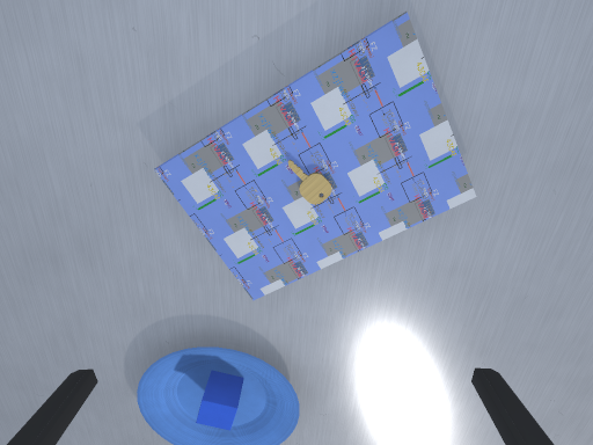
Distance (the key at pixel column 312, row 184, the plate at pixel column 184, row 388): 12 in
the cube at pixel column 220, row 400 observed depth: 14 in
depth to the plate at pixel column 184, row 388: 15 in
the point at column 241, row 211 / the cube at pixel column 220, row 400 distance: 8 in
the book at pixel column 337, row 136 / the point at column 158, row 401 distance: 14 in
how much farther the point at column 104, row 370 is than the point at column 270, row 241: 4 in
camera-to-book at pixel column 337, row 136 distance: 10 in
